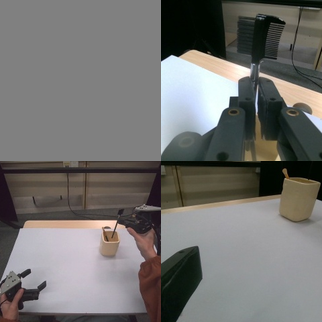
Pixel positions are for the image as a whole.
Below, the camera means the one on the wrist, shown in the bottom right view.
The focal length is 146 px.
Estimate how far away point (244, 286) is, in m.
0.216
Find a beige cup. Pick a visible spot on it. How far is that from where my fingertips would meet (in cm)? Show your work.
Where the fingertips would meet: at (268, 251), depth ≈ 11.4 cm
Beige cup: at (298, 199), depth ≈ 39.2 cm
Ahead = object depth - fingertip depth = 39.2 - 11.4 = 27.8 cm
Right of the fingertips ≈ 10.7 cm
Down from the fingertips ≈ -12.1 cm
Total distance = √(ahead² + right² + down²) = √(27.8² + 10.7² + (-12.1)²) = 32.2 cm
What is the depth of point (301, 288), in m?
0.223
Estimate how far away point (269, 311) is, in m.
0.186
